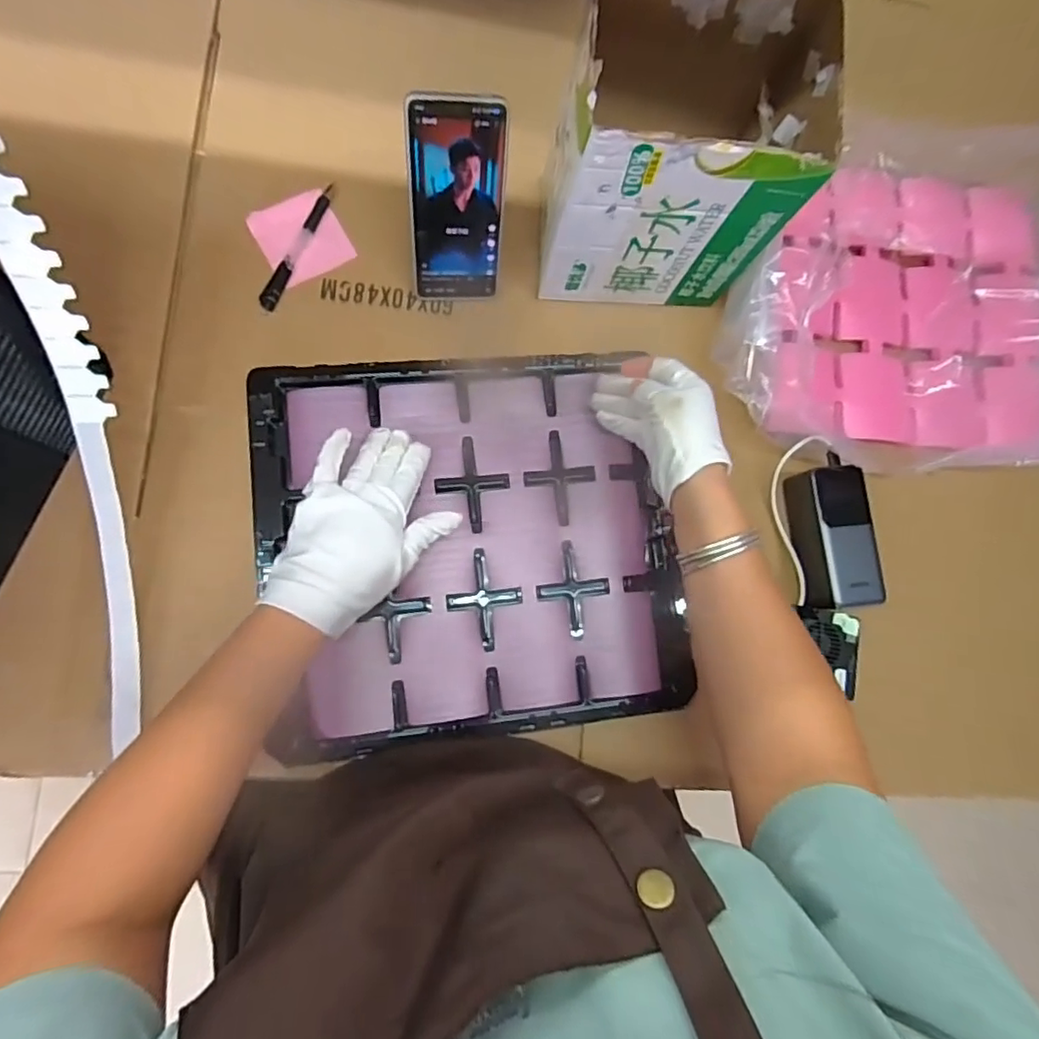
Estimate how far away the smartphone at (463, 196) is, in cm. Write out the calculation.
Opposite edges: (456, 94), (456, 299)
Actual size parallel to the image plane ~ 17.1 cm
Size in pixels = 299 - 94 = 205 px
Focal length ~ 590 px
Distance from the camera = focal length * actual size / size in pixels = 590 * 17.1 / 205 = 49.2 cm
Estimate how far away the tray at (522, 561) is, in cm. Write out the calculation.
Opposite edges: (255, 575), (680, 575)
Actual size parallel to the image plane ~ 38.2 cm
Size in pixels = 680 - 255 = 425 px
Distance from the camera = focal length * actual size / size in pixels = 590 * 38.2 / 425 = 53.0 cm
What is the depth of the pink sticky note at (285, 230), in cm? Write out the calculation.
Opposite edges: (279, 201), (323, 276)
Actual size parallel to the image plane ~ 8.0 cm
Size in pixels = sqrt((323 - 279)**2 + (276 - 201)**2) = 87 px
Distance from the camera = focal length * actual size / size in pixels = 590 * 8.0 / 87 = 54.3 cm
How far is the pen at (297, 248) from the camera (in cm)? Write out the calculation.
Opposite edges: (331, 183), (263, 309)
Actual size parallel to the image plane ~ 13.2 cm
Size in pixels = sqrt((331 - 263)**2 + (309 - 183)**2) = 143 px
Distance from the camera = focal length * actual size / size in pixels = 590 * 13.2 / 143 = 54.5 cm
